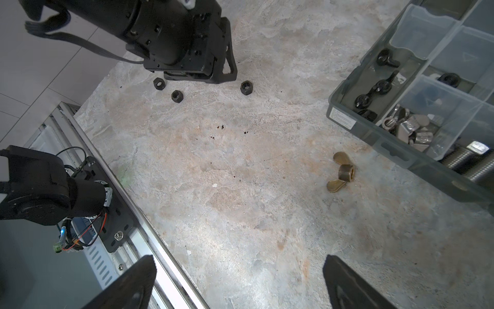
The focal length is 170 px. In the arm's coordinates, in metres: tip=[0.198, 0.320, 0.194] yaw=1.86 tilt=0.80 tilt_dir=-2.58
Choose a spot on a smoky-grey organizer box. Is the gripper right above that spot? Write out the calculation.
Smoky-grey organizer box: at (438, 37)
Where the gripper would land: (270, 236)
Error right in the image ≈ 0.243 m
Error up in the image ≈ 0.242 m
Image right, in the arm's axes = (cos(yaw), sin(yaw)) = (cos(1.86), sin(1.86)) = (-0.285, 0.958)
Image up, in the arm's axes = (-sin(yaw), cos(yaw)) = (-0.958, -0.285)
Move = error right · image right + error up · image up = 0.243 · (-0.285, 0.958) + 0.242 · (-0.958, -0.285) = (-0.301, 0.164) m
Goal = tip + move = (0.198, 0.320) + (-0.301, 0.164) = (-0.103, 0.484) m
Distance to move = √((-0.301)² + 0.164²) = 0.343 m
Lined up (within 0.02 m)? 0.343 ≥ 0.02, so no
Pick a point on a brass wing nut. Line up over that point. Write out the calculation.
Brass wing nut: at (340, 158)
Where the gripper would land: (270, 236)
Error right in the image ≈ 0.111 m
Error up in the image ≈ 0.105 m
Image right, in the arm's axes = (cos(yaw), sin(yaw)) = (cos(1.86), sin(1.86)) = (-0.285, 0.958)
Image up, in the arm's axes = (-sin(yaw), cos(yaw)) = (-0.958, -0.285)
Move = error right · image right + error up · image up = 0.111 · (-0.285, 0.958) + 0.105 · (-0.958, -0.285) = (-0.132, 0.076) m
Goal = tip + move = (0.198, 0.320) + (-0.132, 0.076) = (0.066, 0.396) m
Distance to move = √((-0.132)² + 0.076²) = 0.152 m
Lined up before the move (within 0.02 m)? 0.152 ≥ 0.02, so no
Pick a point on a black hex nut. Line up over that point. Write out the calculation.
Black hex nut: at (247, 87)
Where the gripper would land: (270, 236)
Error right in the image ≈ -0.027 m
Error up in the image ≈ 0.251 m
Image right, in the arm's axes = (cos(yaw), sin(yaw)) = (cos(1.86), sin(1.86)) = (-0.285, 0.958)
Image up, in the arm's axes = (-sin(yaw), cos(yaw)) = (-0.958, -0.285)
Move = error right · image right + error up · image up = -0.027 · (-0.285, 0.958) + 0.251 · (-0.958, -0.285) = (-0.233, -0.097) m
Goal = tip + move = (0.198, 0.320) + (-0.233, -0.097) = (-0.035, 0.223) m
Distance to move = √((-0.233)² + (-0.097)²) = 0.252 m
Lined up before the move (within 0.02 m)? 0.252 ≥ 0.02, so no
